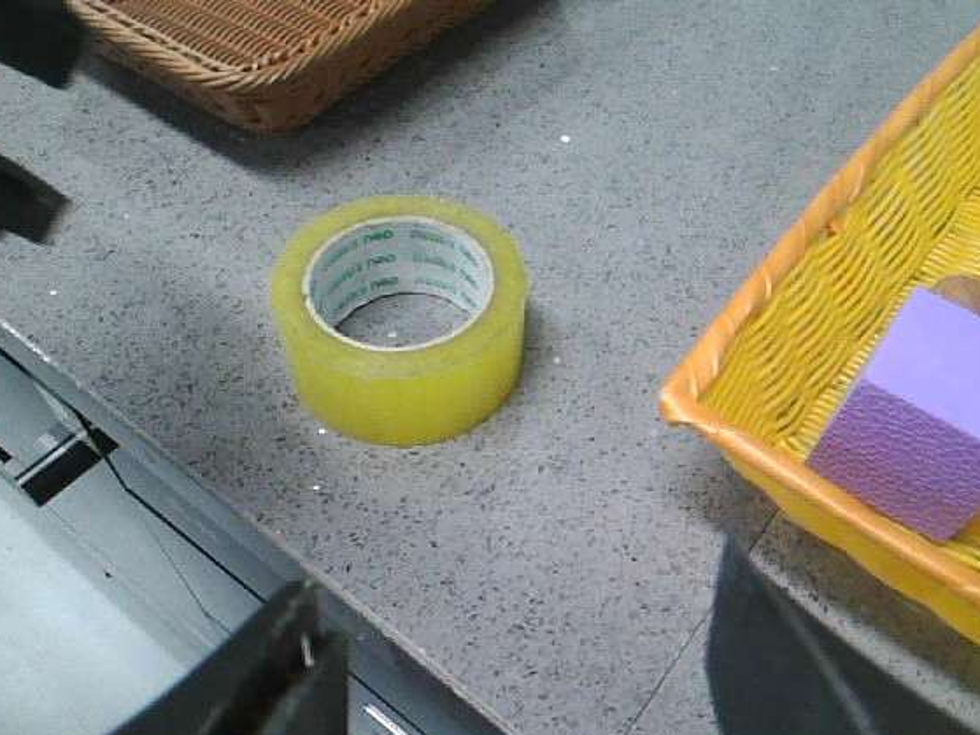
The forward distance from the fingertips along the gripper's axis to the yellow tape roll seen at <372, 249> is 30.8cm.
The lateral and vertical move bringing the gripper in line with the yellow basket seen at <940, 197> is 21.7cm right and 1.2cm up.
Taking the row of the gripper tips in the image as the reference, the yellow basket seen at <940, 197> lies above it.
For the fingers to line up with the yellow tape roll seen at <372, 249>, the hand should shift 6.8cm left.
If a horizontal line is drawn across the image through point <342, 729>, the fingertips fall above it.
